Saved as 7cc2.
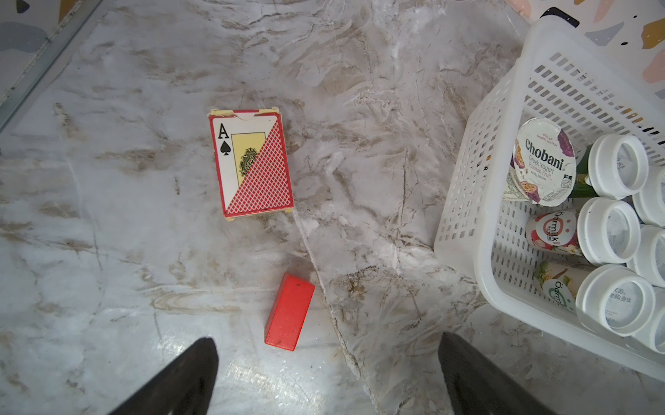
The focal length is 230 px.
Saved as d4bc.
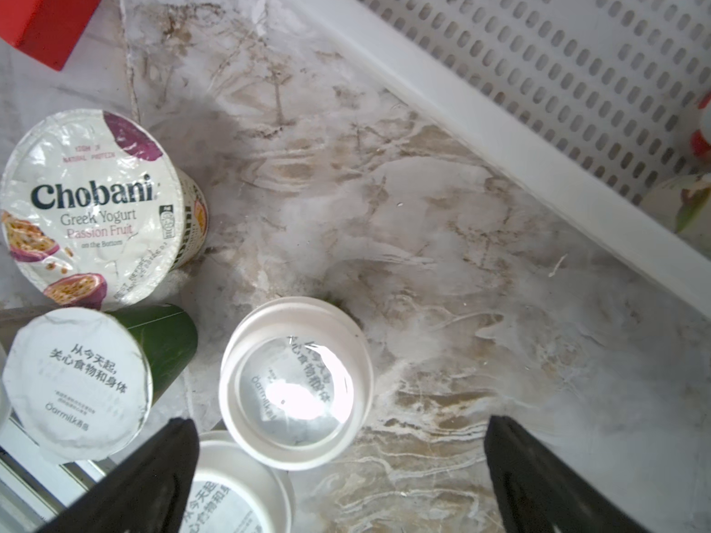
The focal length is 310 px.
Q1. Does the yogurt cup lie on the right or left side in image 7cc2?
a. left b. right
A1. b. right

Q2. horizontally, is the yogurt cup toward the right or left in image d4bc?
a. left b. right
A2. a. left

